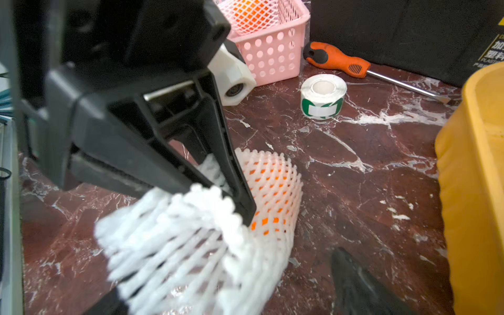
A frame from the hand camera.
> Gripper fingertips to the tape roll at (324, 88), straight line: more than 40 cm? Return a boolean.
false
> In the frame, are the gripper jaws left or right of the pink perforated basket at (270, 48)?
left
> Advancing 40 cm: do the gripper fingertips stop short of the pink perforated basket at (270, 48)? Return a boolean.
false
